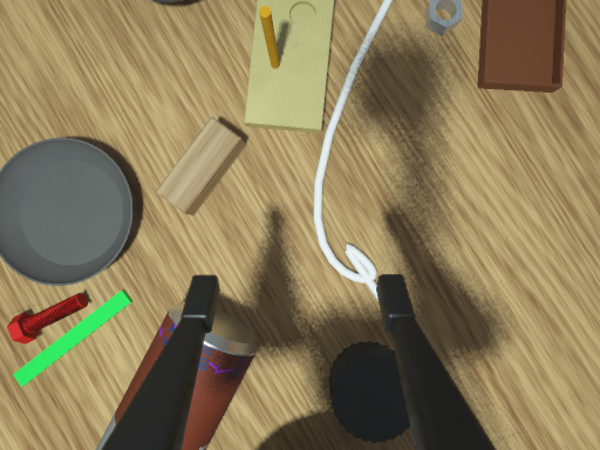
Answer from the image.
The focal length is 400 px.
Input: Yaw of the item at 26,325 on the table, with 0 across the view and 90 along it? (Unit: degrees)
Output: ~26 degrees.
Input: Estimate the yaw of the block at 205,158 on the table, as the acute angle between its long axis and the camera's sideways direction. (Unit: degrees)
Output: ~53 degrees.
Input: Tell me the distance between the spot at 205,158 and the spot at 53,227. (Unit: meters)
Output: ~0.108 m.
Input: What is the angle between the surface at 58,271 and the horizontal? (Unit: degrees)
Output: ~43 degrees.
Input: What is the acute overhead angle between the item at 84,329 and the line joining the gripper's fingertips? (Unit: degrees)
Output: ~38 degrees.
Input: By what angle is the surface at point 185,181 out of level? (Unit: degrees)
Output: ~0 degrees.
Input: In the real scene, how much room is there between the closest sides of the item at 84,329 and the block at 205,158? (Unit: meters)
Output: ~0.063 m.
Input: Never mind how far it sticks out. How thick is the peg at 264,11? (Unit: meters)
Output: ~0.006 m.
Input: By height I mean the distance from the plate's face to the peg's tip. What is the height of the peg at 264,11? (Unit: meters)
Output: ~0.056 m.
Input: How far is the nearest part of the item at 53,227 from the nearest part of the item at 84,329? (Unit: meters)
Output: ~0.018 m.
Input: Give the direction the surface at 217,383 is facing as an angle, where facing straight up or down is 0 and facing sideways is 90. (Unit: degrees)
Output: ~39 degrees.
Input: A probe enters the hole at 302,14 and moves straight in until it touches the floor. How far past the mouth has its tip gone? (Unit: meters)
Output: ~0.003 m.
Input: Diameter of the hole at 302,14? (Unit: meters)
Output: ~0.016 m.
